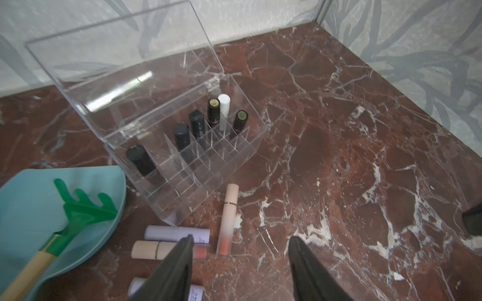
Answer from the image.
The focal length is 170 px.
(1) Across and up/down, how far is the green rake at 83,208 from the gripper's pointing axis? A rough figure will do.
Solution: 8 inches left, 3 inches down
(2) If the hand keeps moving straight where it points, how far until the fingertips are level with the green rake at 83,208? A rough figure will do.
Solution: 4 inches
